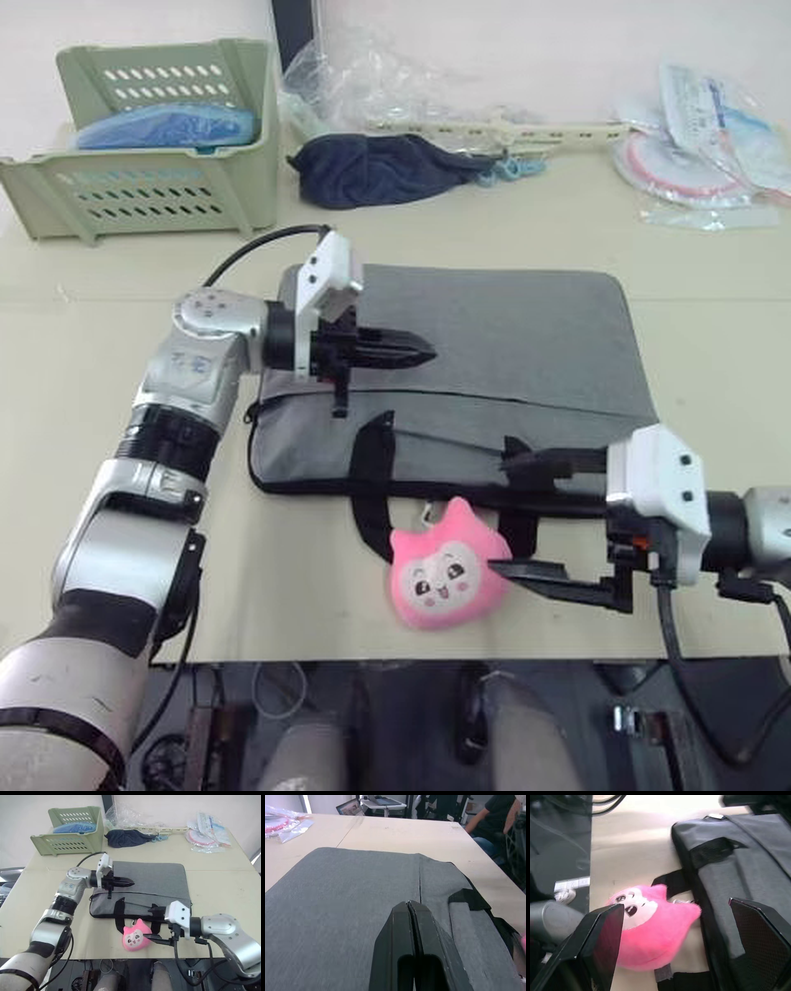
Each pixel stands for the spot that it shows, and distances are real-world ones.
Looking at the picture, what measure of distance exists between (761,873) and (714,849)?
6.2 cm

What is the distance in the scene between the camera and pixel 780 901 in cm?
16.3

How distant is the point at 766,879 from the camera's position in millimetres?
178

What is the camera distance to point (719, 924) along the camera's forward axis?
0.153m

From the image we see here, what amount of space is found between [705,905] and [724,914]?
26mm

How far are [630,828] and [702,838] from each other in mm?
149

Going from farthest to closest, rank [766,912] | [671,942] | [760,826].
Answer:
1. [760,826]
2. [671,942]
3. [766,912]

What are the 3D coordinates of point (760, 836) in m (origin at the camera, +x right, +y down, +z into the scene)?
(0.139, -0.077, 0.220)

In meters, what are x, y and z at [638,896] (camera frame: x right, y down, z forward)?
(-0.021, 0.005, 0.150)

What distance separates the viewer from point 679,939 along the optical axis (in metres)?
0.120

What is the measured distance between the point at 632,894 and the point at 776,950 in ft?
0.391

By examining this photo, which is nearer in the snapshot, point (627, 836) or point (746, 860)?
point (746, 860)

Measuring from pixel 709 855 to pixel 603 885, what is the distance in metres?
0.146

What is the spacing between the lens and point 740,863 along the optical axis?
19.1 centimetres

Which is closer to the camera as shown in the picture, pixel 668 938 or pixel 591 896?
pixel 668 938

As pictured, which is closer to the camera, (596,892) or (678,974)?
(678,974)

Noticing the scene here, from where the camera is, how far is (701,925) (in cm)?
17.7

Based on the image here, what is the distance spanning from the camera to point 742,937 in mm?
86

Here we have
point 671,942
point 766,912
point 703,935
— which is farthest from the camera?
point 703,935

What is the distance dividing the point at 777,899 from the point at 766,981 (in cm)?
12.9

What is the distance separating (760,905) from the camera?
76 millimetres

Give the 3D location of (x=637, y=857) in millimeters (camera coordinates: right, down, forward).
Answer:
(-37, -54, 255)

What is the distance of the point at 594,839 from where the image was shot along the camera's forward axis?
0.934 ft
